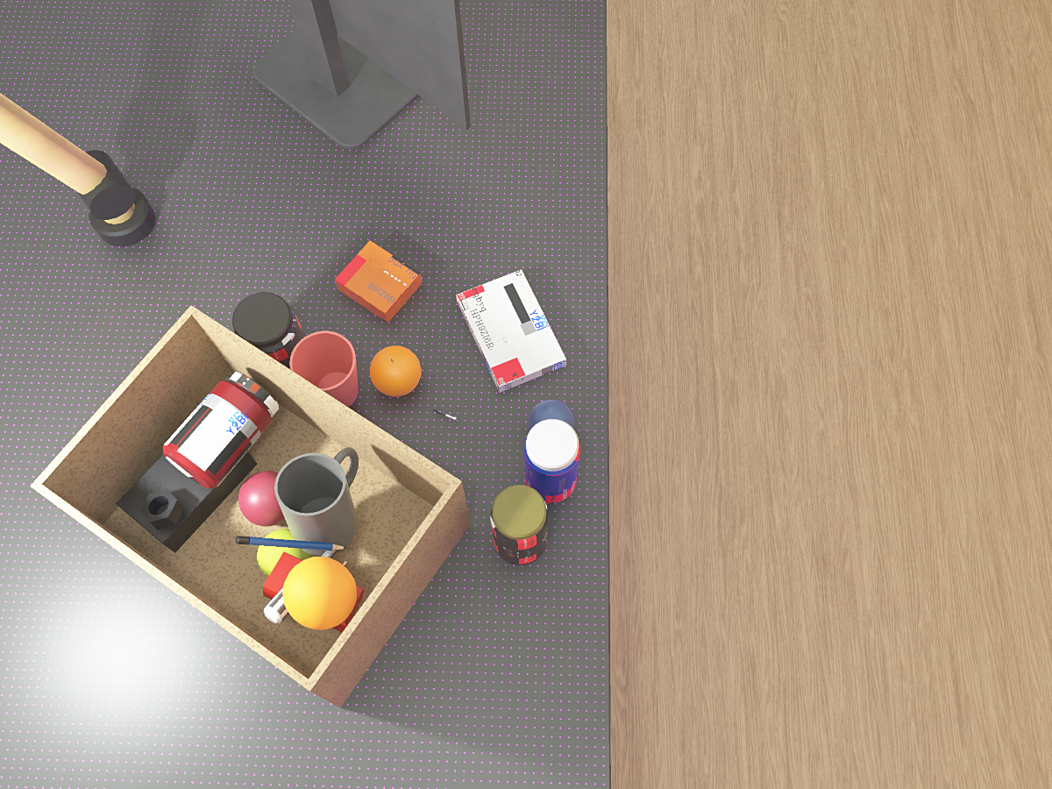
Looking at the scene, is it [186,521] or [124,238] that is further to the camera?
[124,238]

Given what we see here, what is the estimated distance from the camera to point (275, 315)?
4.038 ft

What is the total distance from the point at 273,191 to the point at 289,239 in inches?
3.28

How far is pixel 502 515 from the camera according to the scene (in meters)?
1.11

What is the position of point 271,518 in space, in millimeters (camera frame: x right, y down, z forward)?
(-299, 146, 1193)

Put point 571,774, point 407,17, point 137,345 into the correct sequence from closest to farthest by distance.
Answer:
point 571,774 < point 407,17 < point 137,345

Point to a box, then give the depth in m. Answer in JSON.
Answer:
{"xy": [379, 281], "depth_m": 1.336}

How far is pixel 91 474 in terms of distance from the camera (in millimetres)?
1160

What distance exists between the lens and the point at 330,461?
1112 millimetres

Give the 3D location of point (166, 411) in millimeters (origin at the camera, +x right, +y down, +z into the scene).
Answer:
(-434, 21, 1227)

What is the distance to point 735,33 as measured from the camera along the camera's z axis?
238.7cm

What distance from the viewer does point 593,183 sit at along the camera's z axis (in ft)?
4.68

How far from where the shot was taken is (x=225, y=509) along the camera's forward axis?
1.25 meters

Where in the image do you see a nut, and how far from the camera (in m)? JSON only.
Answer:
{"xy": [156, 504], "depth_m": 1.189}

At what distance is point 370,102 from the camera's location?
1.47m

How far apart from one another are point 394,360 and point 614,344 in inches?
35.22

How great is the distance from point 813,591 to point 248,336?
46.31 inches

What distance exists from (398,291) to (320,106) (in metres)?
0.34

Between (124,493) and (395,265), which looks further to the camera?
(395,265)
